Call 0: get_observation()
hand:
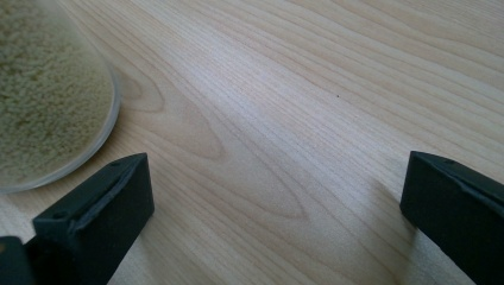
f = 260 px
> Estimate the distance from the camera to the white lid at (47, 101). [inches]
3 inches
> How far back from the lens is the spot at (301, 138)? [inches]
5 inches
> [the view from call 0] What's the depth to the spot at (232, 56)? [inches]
6 inches
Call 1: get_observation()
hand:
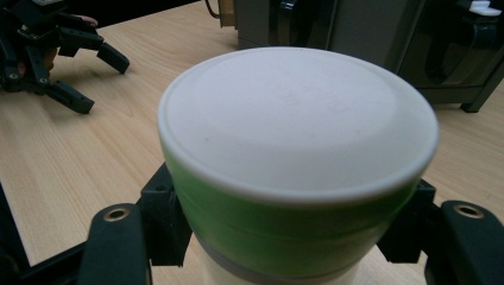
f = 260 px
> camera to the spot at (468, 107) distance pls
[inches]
11 inches
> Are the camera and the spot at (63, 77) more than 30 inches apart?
No
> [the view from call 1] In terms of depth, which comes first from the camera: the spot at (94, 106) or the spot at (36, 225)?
The spot at (36, 225)
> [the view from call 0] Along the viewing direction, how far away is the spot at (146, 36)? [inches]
6 inches
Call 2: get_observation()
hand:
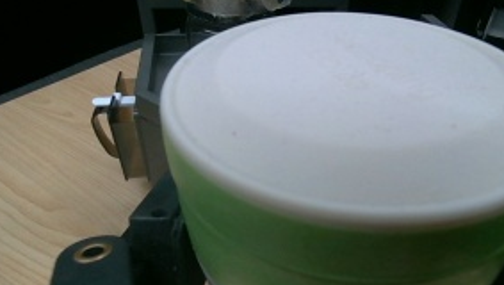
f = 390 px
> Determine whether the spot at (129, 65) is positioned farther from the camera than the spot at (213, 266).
Yes
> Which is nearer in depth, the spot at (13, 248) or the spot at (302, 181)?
The spot at (302, 181)
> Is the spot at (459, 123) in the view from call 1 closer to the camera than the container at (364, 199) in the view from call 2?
No
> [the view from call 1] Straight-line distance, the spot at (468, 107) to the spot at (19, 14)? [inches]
18 inches
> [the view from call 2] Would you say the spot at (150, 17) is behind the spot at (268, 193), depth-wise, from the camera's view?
Yes
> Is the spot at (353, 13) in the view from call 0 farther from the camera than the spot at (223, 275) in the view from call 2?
Yes
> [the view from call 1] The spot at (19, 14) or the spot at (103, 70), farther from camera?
The spot at (103, 70)
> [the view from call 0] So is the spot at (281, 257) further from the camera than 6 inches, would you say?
No
